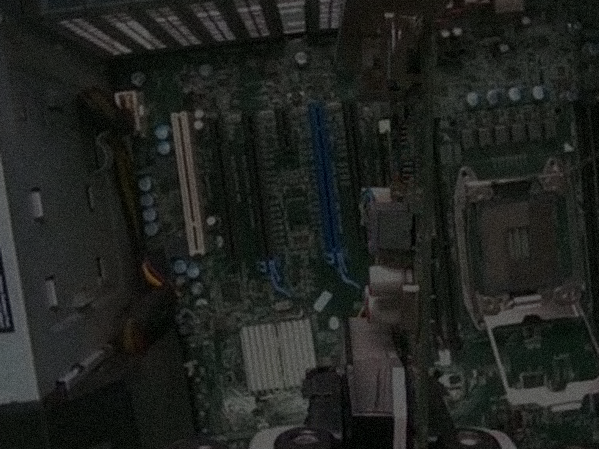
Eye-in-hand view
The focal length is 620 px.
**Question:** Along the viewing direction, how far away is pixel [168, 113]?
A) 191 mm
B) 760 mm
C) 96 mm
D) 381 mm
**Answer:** D

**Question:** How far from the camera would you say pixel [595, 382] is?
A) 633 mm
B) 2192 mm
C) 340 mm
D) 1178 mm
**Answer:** C

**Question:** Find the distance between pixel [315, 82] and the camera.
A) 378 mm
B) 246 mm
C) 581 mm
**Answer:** A

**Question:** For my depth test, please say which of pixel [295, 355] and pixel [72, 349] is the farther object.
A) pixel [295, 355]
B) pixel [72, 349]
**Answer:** A

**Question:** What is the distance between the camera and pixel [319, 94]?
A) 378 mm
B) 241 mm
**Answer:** A

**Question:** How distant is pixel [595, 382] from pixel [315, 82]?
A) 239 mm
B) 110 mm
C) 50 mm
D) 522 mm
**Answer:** A

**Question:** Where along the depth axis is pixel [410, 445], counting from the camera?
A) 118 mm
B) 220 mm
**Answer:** A

